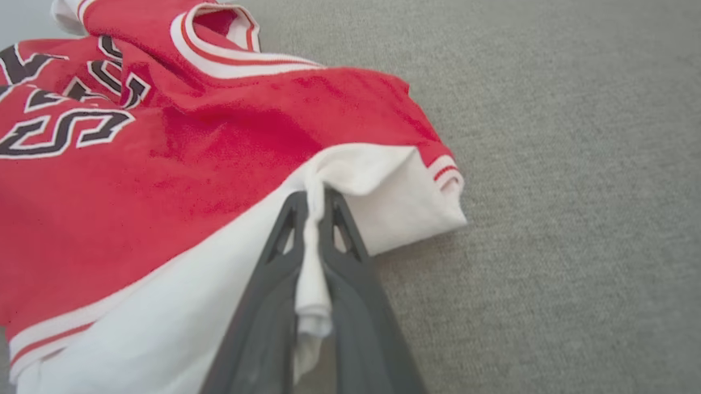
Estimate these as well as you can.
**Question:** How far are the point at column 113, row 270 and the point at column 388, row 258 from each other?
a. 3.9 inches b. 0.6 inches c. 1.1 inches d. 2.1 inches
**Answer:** a.

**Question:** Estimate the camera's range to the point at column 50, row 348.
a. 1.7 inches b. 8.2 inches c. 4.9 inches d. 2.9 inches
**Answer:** c.

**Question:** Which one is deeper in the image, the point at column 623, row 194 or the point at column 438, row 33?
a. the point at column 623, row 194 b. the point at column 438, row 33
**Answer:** b.

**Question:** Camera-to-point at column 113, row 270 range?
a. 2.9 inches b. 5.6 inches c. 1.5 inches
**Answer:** b.

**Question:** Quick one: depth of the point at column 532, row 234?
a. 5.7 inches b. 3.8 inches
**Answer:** a.

